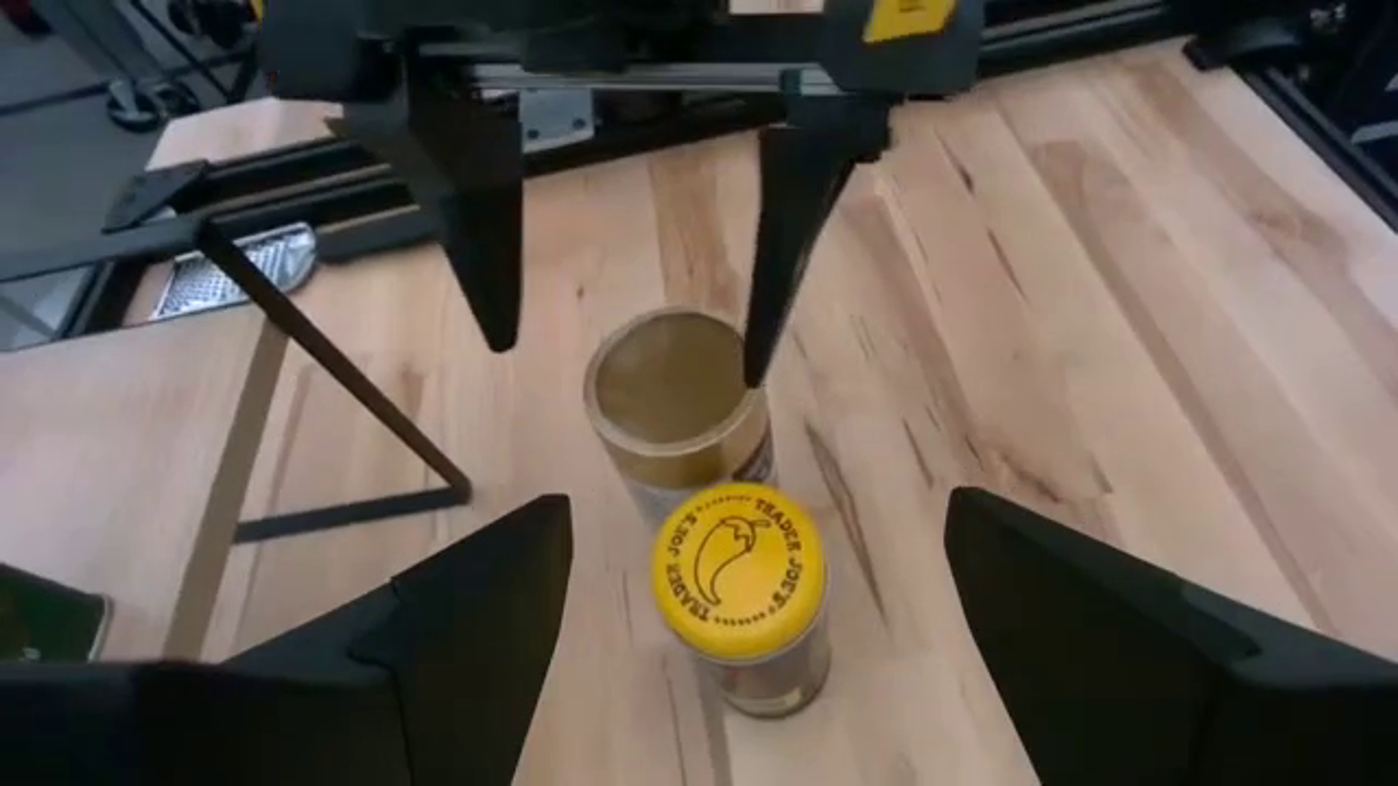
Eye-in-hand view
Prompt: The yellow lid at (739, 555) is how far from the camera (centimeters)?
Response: Close to 19.5 centimeters.

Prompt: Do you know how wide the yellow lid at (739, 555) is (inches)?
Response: I'd estimate 1.8 inches.

